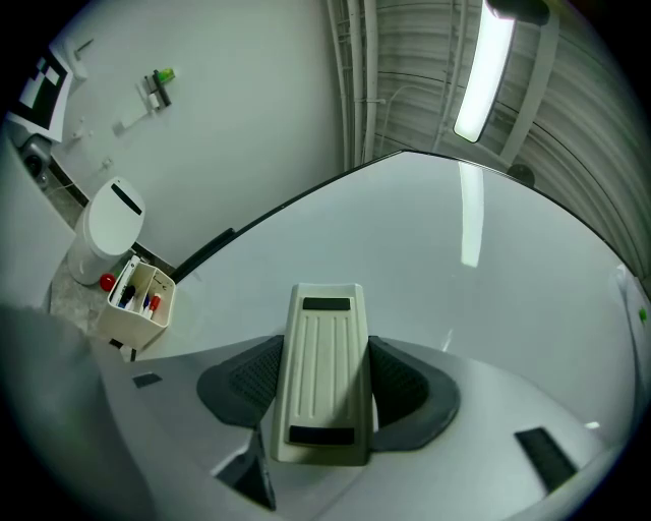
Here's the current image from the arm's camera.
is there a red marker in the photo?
yes, there is
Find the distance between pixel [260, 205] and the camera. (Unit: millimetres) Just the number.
1694
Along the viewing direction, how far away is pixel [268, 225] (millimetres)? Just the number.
283
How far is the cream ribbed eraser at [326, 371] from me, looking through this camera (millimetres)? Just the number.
77
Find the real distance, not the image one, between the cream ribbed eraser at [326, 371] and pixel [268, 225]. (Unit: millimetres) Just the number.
269
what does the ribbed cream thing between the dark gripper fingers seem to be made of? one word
plastic
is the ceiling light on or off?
switched on
